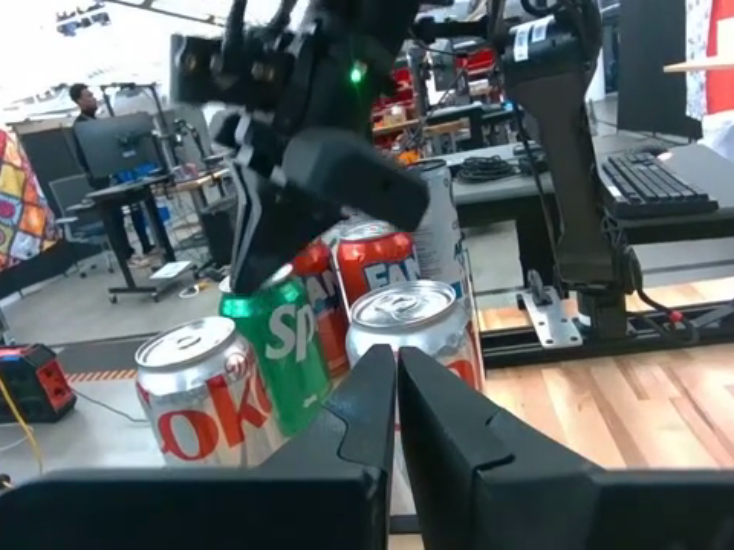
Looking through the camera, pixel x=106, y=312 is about 394.5 centimetres away.
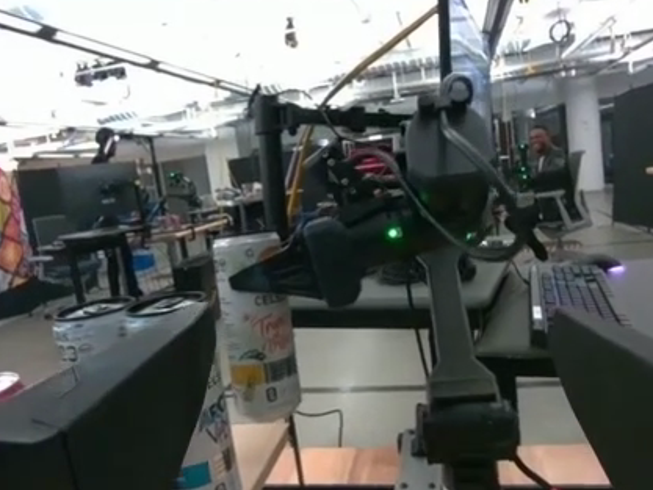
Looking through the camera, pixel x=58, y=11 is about 341.0 centimetres away.
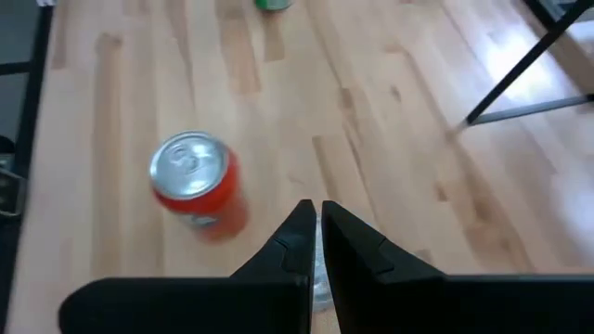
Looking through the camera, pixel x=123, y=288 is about 3.5 centimetres away.
